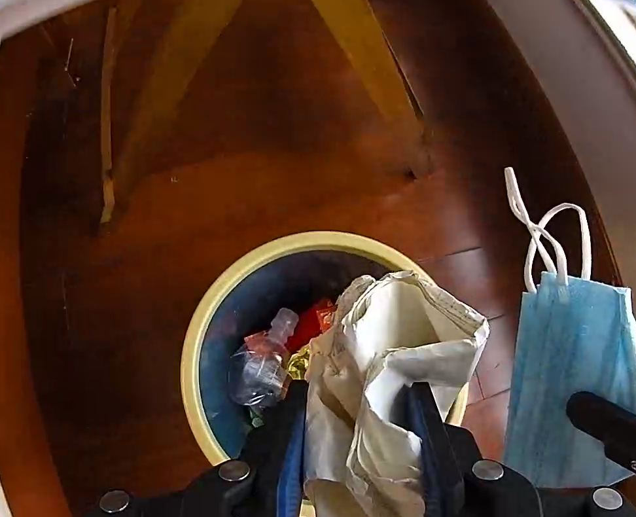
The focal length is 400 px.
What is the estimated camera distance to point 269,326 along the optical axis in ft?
1.696

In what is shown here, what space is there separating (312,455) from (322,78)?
0.717 m

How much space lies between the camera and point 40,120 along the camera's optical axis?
61.6cm

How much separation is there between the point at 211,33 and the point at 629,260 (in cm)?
72.4

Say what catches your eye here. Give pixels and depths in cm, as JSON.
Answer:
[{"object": "round trash bin", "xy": [203, 332], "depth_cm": 31.5}, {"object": "dark wooden floor", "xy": [111, 274], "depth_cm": 56.7}, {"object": "plastic bottle", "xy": [262, 359], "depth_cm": 47.1}, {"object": "mask", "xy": [576, 372], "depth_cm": 12.6}, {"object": "crumpled white paper bag", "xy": [398, 372], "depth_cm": 9.5}]

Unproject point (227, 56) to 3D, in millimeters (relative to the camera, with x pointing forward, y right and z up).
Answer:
(687, -178, 385)

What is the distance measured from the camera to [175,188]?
61.1 centimetres

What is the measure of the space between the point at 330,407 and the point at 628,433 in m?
0.101

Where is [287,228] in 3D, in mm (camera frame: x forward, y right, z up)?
(617, -47, 47)

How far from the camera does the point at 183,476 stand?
1.677 ft

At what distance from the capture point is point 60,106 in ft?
2.055

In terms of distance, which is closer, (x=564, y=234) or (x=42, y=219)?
(x=42, y=219)

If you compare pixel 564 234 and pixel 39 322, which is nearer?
pixel 39 322

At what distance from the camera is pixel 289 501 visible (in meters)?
0.069

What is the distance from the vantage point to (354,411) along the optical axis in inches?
3.63

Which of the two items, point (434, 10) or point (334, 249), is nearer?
point (334, 249)

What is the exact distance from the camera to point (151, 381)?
0.541m

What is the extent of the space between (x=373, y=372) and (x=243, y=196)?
21.98 inches
